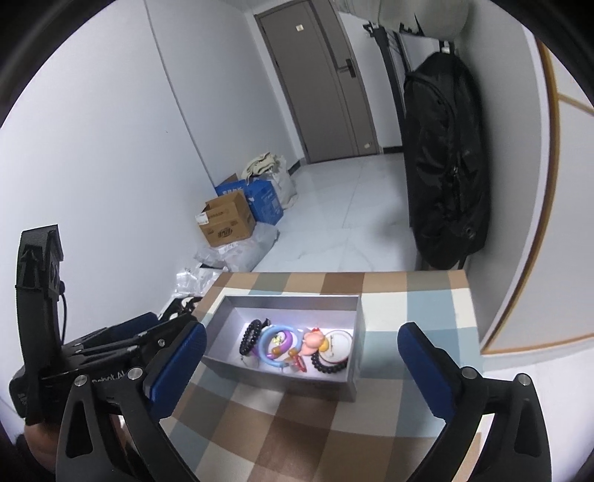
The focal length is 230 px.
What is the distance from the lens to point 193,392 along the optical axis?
0.248 meters

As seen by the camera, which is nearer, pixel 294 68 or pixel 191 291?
pixel 191 291

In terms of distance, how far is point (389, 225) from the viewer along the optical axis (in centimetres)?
115.5

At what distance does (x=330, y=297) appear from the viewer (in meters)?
0.243

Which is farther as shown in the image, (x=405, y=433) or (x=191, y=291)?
(x=191, y=291)

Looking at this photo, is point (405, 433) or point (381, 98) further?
point (381, 98)

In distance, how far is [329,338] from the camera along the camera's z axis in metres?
0.257

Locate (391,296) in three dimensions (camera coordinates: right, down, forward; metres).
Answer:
(0.119, 0.053, 0.292)

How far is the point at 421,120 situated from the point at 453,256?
0.277 metres

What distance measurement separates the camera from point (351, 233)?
1197mm

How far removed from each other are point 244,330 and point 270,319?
5.3cm

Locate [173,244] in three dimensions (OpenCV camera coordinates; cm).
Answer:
(-69.6, -6.6, 108.4)

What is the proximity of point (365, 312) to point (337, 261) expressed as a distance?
775mm

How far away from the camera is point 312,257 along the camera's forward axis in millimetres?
1139

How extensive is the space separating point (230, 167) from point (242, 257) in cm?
77.7

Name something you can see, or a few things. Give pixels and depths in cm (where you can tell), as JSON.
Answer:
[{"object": "black bead bracelet", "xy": [250, 336]}, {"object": "light blue ring", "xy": [268, 352]}, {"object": "black backpack", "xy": [442, 167], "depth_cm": 32.0}, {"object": "checkered tablecloth", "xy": [282, 430], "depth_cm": 18.9}, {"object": "white bangle", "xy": [340, 345]}, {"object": "grey open box", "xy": [334, 386], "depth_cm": 17.2}]

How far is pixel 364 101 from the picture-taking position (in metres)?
1.856

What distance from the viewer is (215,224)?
115.8 centimetres
